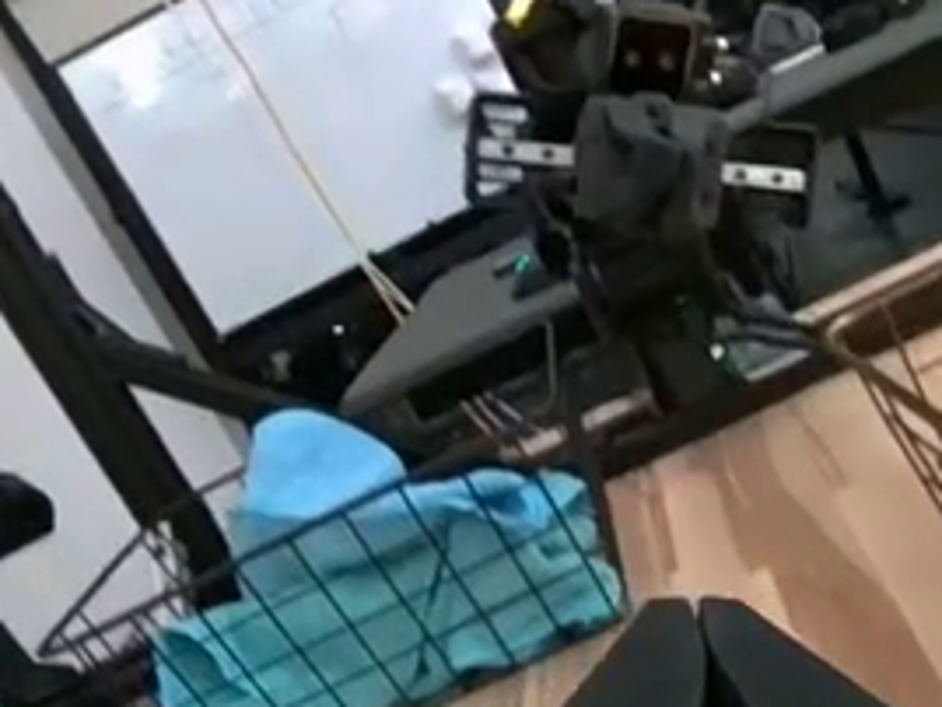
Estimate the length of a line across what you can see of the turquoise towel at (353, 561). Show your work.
Actual size ~ 21.2 cm
Opposite edges: (158, 650), (547, 473)
Size in the image = sqrt((547 - 158)**2 + (650 - 473)**2) = 427 px
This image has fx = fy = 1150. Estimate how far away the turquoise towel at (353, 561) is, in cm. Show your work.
Distance from the camera = focal length * actual size / size in the image = 1150 * 21.2 / 427 = 57.1 cm
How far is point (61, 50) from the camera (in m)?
3.423
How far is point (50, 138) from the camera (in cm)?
343.7
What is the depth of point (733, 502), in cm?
64.8
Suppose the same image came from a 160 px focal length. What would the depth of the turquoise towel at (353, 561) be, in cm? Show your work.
Distance from the camera = focal length * actual size / size in the image = 160 * 21.2 / 427 = 7.9 cm
